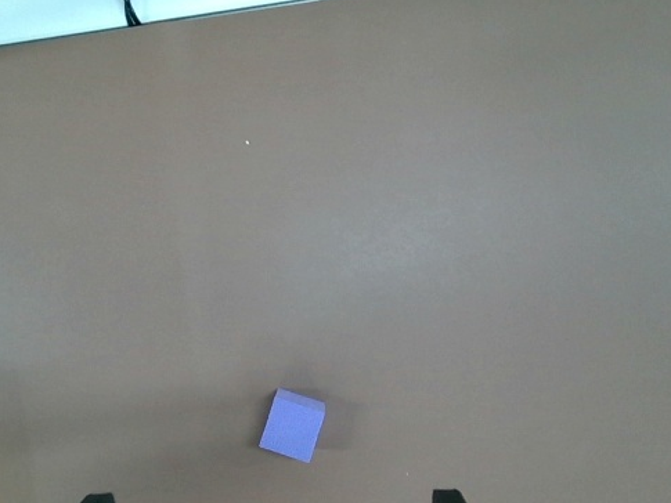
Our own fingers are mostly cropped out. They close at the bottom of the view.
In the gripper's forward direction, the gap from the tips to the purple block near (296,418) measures 0.424 m.
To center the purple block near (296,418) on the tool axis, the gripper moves 0.001 m left and 0.115 m down.
